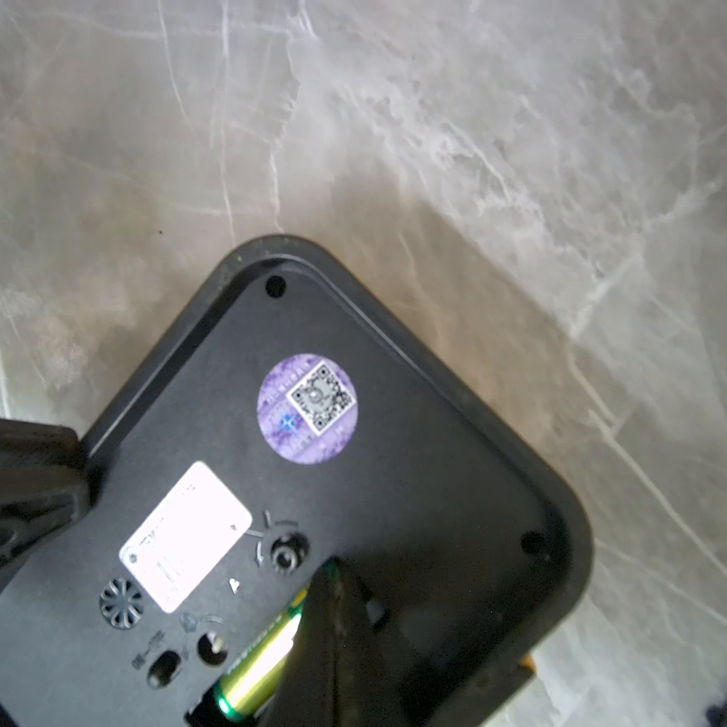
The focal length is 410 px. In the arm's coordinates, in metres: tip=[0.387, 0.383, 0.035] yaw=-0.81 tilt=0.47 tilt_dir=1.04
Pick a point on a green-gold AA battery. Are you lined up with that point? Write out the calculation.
Green-gold AA battery: at (260, 661)
Going straight down, the gripper lands at: (346, 532)
Offset right in the picture: about -0.017 m
Offset up in the picture: about -0.017 m
Picture right, in the arm's axes = (cos(yaw), sin(yaw)) = (cos(-0.81), sin(-0.81)) = (0.689, -0.724)
Picture up, in the arm's axes = (-sin(yaw), cos(yaw)) = (0.724, 0.689)
Move = offset right * picture right + offset up * picture up = -0.017 * (0.689, -0.724) + (-0.017) * (0.724, 0.689) = (-0.024, 0.001) m
Goal = tip + move = (0.387, 0.383) + (-0.024, 0.001) = (0.363, 0.384) m
Length of the move = sqrt((-0.024)^2 + 0.001^2) = 0.024 m
Lined up (within 0.02 m)? 0.024 >= 0.02, so no
